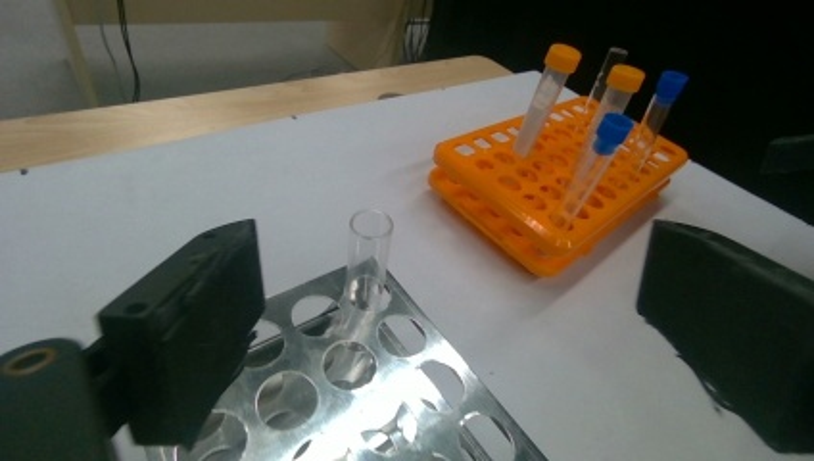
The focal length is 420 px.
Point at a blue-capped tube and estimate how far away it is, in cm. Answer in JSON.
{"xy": [590, 164], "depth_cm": 23.8}
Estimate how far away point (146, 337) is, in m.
0.062
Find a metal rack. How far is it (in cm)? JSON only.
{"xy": [423, 383], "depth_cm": 14.6}
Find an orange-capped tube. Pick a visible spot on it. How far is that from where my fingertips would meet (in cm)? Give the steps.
Where the fingertips would meet: at (443, 238), depth ~ 11.2 cm
Orange-capped tube: at (544, 102), depth ~ 29.3 cm
Ahead = object depth - fingertip depth = 29.3 - 11.2 = 18.1 cm
Right of the fingertips ~ 8.7 cm
Down from the fingertips ~ -9.2 cm
Straight-line distance = sqrt(ahead**2 + right**2 + down**2) = sqrt(18.1**2 + 8.7**2 + (-9.2)**2) = 22.1 cm
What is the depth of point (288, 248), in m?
0.273
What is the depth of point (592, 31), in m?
1.102
